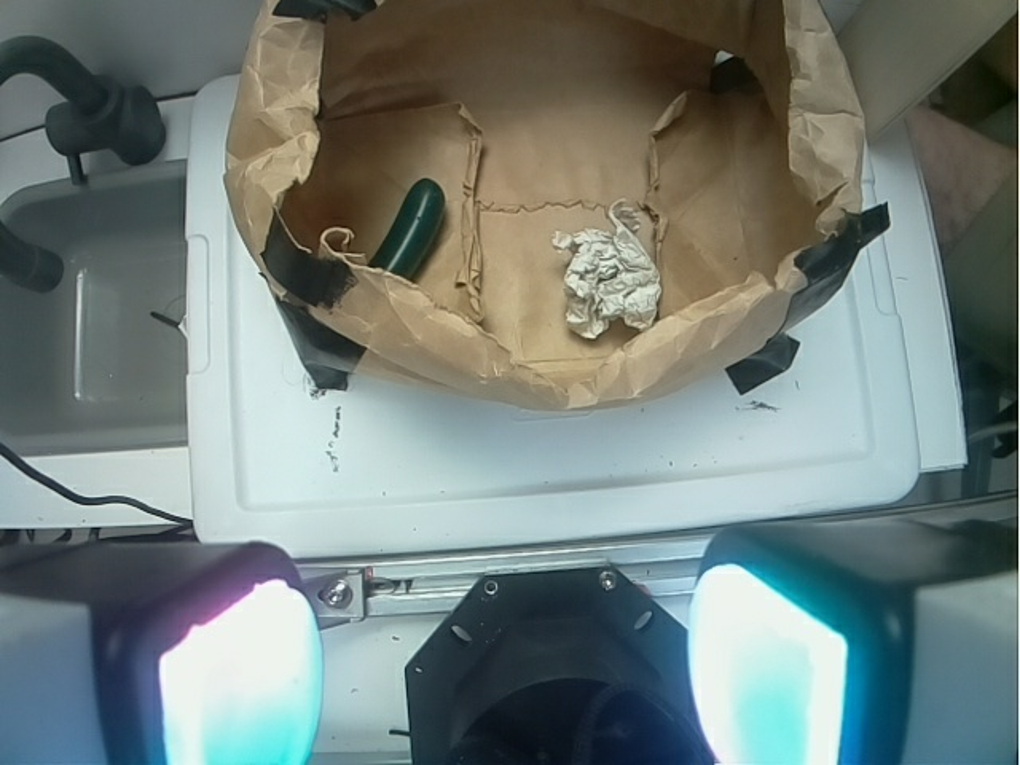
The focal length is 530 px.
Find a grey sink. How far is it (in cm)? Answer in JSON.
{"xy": [86, 305], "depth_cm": 39.3}
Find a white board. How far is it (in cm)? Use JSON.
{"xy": [558, 462], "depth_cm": 29.1}
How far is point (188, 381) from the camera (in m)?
0.300
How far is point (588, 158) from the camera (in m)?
0.306
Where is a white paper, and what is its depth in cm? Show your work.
Location: (608, 279)
Edge pixels: (565, 278), (652, 262)
Span in pixels = √((652 − 565)² + (278 − 262)²) = 88 px
True span ≈ 4.5 cm
Distance = focal length × true span ÷ span in pixels = 530 × 4.5 ÷ 88 = 27.1 cm
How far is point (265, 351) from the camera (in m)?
0.302
